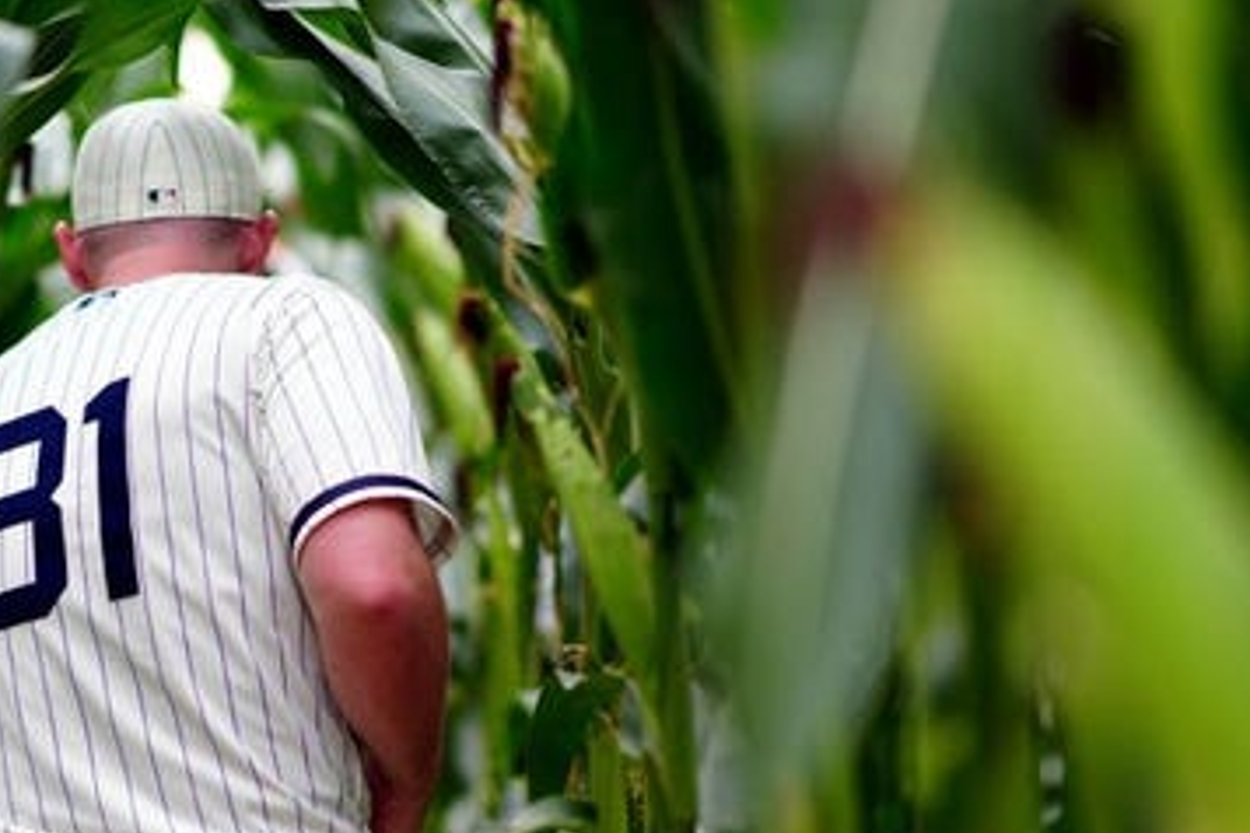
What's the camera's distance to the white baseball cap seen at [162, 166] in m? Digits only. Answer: 4.66
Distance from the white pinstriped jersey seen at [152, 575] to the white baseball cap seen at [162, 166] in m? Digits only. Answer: 0.49
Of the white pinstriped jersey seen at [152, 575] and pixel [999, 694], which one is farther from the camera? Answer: white pinstriped jersey seen at [152, 575]
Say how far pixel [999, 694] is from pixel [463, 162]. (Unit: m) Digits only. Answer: 1.51
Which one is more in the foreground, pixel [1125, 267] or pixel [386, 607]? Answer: pixel [1125, 267]
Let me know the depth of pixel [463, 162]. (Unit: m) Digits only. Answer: 4.30
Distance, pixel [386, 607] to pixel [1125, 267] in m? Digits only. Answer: 1.61
